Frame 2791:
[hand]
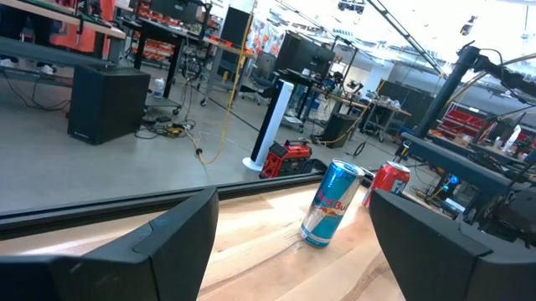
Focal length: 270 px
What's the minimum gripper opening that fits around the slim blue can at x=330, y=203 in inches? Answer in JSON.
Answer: {"result_in": 2.0}
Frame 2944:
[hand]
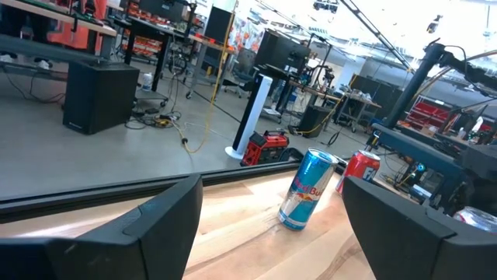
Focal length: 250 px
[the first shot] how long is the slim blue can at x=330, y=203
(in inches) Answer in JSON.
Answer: {"result_in": 5.4}
